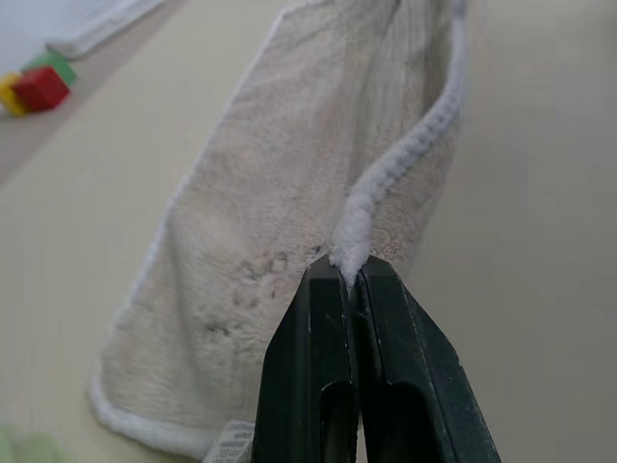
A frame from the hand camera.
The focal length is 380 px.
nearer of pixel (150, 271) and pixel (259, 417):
Pixel (259, 417)
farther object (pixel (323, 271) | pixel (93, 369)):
Pixel (93, 369)
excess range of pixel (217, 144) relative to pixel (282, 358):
23.1 cm
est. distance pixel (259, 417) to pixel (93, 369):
18.4 cm
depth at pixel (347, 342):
6.3 cm
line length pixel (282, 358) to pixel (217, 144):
25.7 cm
